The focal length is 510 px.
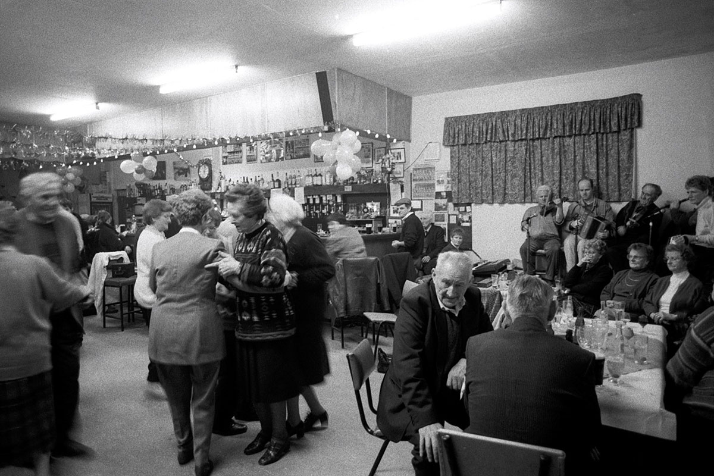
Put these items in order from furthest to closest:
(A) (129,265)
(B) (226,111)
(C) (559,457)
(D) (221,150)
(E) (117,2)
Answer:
(D) (221,150) > (B) (226,111) > (A) (129,265) > (E) (117,2) > (C) (559,457)

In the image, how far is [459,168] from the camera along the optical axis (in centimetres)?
870

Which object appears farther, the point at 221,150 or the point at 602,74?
the point at 221,150

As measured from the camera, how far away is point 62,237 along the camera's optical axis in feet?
9.95

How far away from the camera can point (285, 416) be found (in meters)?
3.22

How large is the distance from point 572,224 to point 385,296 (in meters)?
3.10

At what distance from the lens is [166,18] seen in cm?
533

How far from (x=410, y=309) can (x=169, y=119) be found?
8.61 metres

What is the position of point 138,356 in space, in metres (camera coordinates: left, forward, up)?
(2.36, 5.54, -1.28)

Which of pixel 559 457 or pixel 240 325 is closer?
pixel 559 457

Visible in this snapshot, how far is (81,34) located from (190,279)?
175 inches

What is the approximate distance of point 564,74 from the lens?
7.71 meters

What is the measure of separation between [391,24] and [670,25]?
314 centimetres

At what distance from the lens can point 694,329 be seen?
6.69ft

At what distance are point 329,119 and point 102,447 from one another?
205 inches

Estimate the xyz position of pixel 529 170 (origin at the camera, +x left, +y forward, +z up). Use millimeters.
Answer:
(-2719, 8086, 1066)

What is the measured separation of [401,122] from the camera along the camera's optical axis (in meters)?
8.84

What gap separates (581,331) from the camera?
9.39 ft

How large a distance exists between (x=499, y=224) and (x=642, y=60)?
3049 mm

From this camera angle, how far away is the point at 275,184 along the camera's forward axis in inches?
412

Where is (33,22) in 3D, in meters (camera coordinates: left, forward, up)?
(3.39, 5.38, 2.26)

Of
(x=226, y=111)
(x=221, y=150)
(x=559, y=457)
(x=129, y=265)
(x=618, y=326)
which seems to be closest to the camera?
(x=559, y=457)

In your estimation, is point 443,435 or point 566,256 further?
point 566,256
